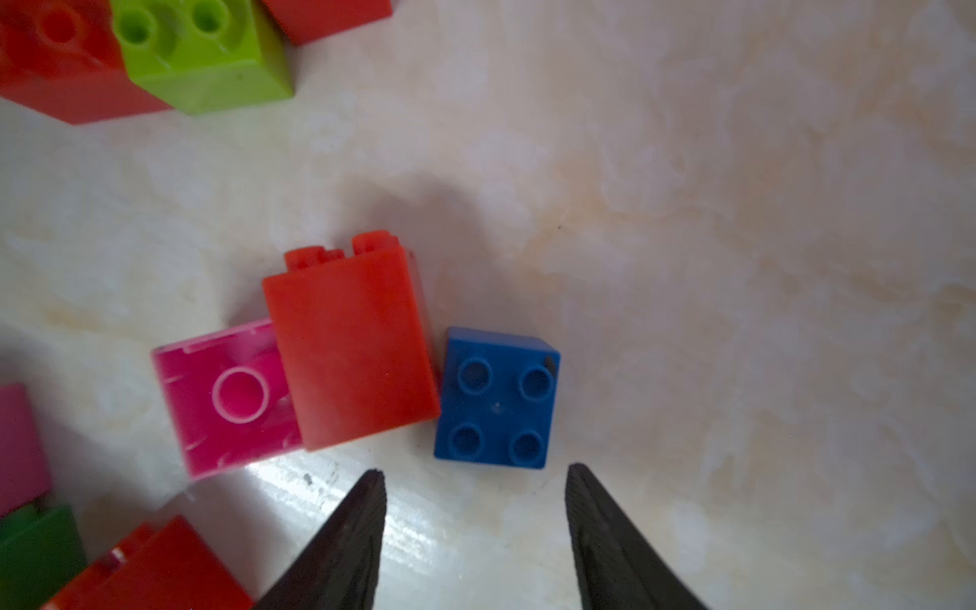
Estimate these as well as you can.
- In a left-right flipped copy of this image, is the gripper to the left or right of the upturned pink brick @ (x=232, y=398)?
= left
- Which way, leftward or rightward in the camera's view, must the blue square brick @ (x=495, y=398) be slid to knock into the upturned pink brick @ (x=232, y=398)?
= leftward
